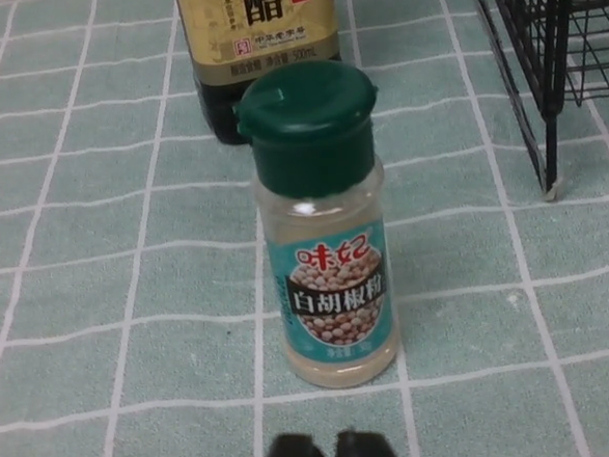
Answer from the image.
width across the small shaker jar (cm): 3.5
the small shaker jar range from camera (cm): 26.8
